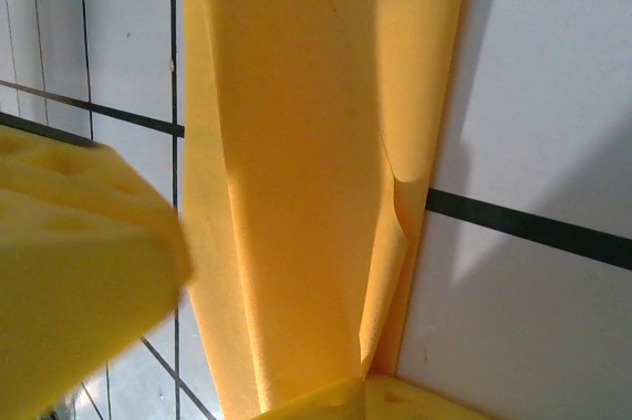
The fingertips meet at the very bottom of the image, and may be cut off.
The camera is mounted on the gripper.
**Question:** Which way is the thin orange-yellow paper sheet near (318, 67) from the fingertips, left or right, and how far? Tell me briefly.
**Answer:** Looks like 0.009 m to the left.

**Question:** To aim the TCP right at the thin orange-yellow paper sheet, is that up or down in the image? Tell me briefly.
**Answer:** Direction: up.

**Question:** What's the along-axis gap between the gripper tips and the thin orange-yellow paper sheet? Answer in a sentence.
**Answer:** It's 0.023 m.

